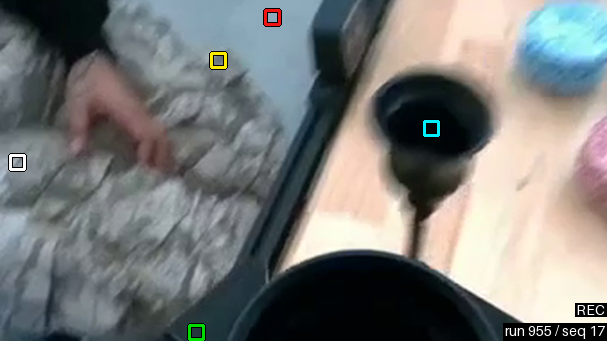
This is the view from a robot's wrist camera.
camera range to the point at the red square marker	1739 mm.
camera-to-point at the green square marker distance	74 mm.
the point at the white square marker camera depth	585 mm.
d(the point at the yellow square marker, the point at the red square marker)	1129 mm.
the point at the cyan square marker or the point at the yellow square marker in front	The point at the cyan square marker.
